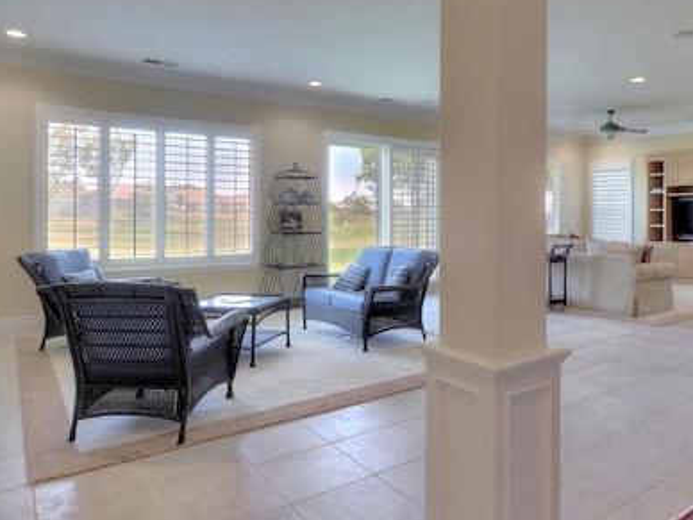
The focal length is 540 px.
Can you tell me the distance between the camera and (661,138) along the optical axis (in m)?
9.53

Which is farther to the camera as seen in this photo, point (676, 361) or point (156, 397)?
point (676, 361)

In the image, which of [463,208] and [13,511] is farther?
[13,511]

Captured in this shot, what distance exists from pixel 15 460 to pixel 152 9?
3.30m

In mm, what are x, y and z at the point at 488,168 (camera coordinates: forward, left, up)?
(1466, -399, 254)

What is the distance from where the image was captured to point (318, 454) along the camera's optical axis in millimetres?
3046

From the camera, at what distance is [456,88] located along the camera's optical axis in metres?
1.56

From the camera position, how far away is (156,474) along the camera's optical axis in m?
2.93

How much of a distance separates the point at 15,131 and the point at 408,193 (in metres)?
5.02

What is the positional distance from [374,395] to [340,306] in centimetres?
161

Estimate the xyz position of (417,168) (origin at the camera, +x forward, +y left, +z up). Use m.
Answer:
(8.58, -1.15, 1.47)

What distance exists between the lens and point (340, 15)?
4.38m

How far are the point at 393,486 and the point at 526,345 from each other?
4.62 feet

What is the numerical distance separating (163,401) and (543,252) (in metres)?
2.61

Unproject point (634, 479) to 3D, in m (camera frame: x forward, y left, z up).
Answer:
(2.56, -1.40, -1.06)

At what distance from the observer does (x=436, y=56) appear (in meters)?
5.32

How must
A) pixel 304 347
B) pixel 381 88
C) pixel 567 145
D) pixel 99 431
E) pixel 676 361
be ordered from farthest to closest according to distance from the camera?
pixel 567 145 > pixel 381 88 > pixel 304 347 > pixel 676 361 > pixel 99 431

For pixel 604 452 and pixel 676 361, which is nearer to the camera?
pixel 604 452

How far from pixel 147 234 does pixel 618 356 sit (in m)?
5.26

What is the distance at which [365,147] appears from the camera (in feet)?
26.7

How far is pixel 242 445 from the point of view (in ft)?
10.5

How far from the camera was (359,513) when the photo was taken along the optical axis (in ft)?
8.06

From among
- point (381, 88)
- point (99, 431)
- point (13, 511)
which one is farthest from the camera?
point (381, 88)
